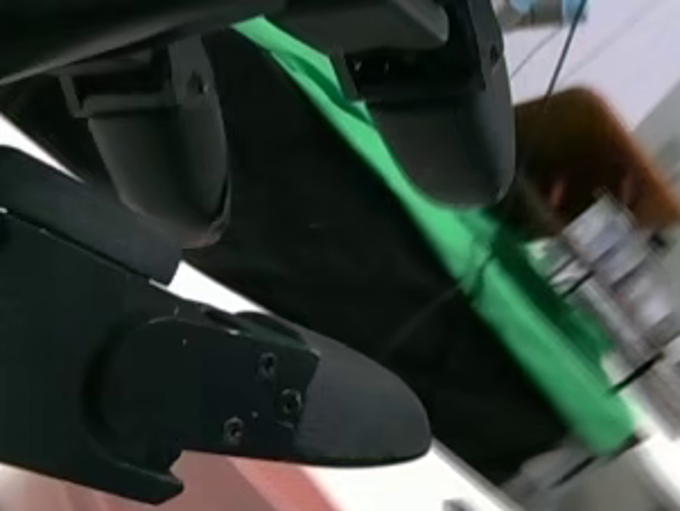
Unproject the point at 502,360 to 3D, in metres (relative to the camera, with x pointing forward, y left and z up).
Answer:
(1.121, -0.203, -0.130)

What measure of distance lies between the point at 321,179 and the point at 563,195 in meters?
0.427

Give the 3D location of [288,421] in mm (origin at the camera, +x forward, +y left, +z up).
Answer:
(127, 7, -23)

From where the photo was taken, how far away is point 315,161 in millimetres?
990

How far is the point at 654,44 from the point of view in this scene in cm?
237.6

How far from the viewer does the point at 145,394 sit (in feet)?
0.351

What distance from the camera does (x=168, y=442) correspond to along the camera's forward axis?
0.110 metres

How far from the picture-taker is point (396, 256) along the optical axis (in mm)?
1048

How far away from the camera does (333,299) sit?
3.486ft

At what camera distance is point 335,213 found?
1.018 metres

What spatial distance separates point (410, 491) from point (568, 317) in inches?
26.22

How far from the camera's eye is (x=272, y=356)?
0.124 m

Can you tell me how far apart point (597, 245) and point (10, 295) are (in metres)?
1.087

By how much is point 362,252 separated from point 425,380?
0.643 ft

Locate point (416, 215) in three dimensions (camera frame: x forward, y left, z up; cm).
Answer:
(102.8, -8.8, 4.6)

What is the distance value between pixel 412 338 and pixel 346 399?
96.3 cm

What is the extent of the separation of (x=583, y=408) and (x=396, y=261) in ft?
1.060

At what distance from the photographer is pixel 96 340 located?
0.338 feet
